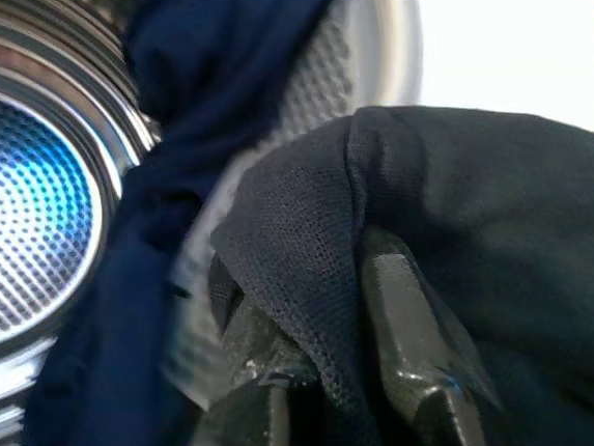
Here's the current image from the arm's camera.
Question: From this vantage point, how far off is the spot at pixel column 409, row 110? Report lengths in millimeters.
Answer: 98 millimeters

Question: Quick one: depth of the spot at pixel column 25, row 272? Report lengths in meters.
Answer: 0.526 meters

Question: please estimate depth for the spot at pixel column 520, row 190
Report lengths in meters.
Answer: 0.088 meters

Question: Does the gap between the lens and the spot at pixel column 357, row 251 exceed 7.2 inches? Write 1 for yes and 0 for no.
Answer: 0

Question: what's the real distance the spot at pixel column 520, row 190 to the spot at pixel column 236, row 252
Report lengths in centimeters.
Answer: 6.1 centimeters

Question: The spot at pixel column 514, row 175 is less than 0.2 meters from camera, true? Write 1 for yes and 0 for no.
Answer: 1

